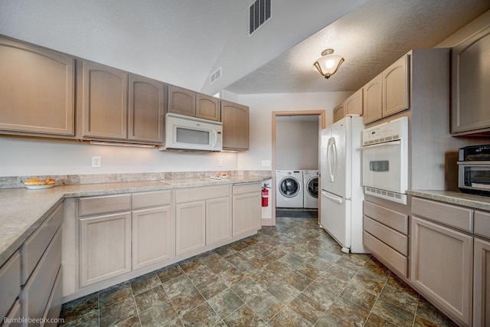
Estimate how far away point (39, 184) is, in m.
1.52
